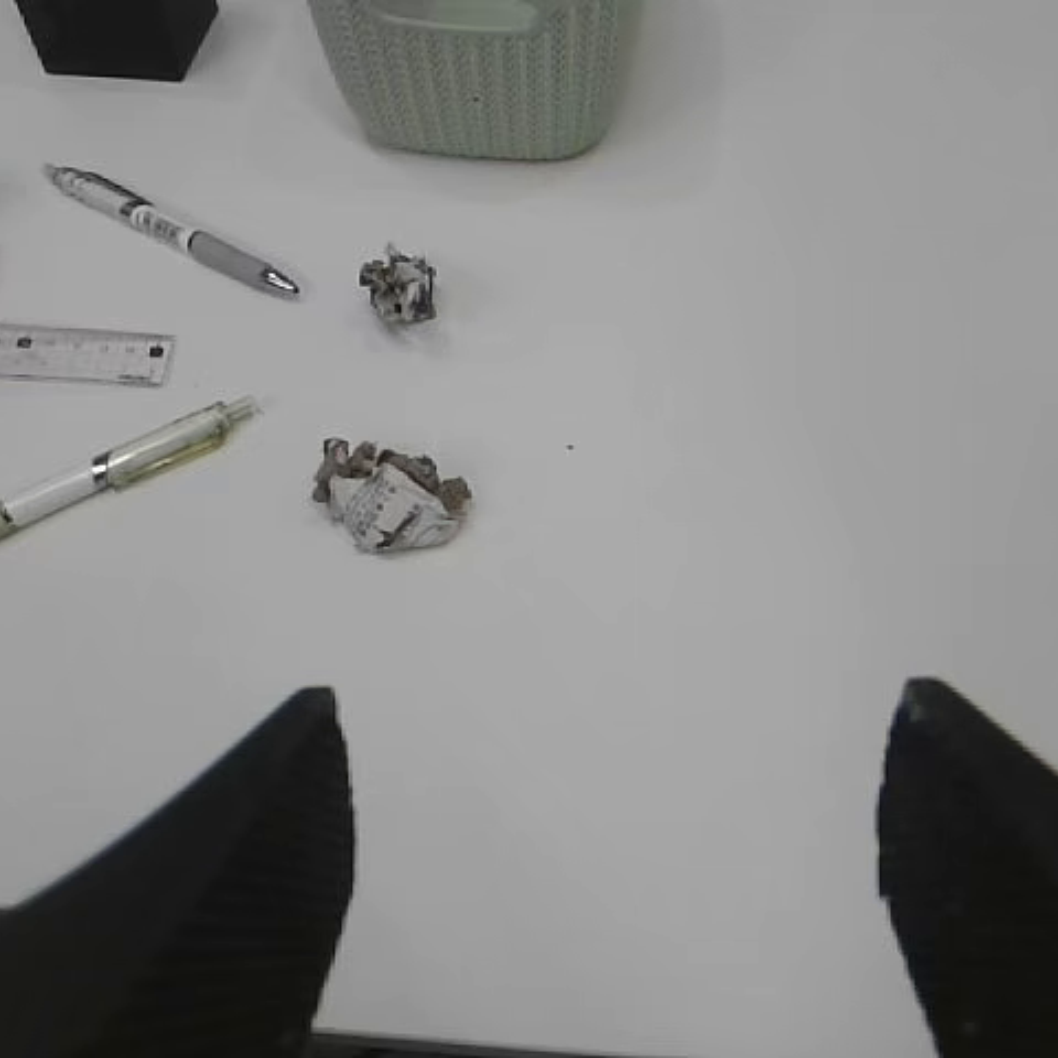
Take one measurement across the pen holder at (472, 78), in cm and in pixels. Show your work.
Actual size ≈ 12.7 cm
Opposite edges: (338, 80), (618, 80)
Size in pixels = 618 - 338 = 280 px
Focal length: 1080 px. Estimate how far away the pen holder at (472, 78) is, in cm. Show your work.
Depth = focal length · actual size / size in pixels = 1080 · 12.7 / 280 = 49.0 cm
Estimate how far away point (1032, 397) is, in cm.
44.7
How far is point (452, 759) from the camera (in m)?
0.348
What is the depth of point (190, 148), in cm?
52.6
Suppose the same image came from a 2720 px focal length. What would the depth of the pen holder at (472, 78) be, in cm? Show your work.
Depth = focal length · actual size / size in pixels = 2720 · 12.7 / 280 = 123.4 cm
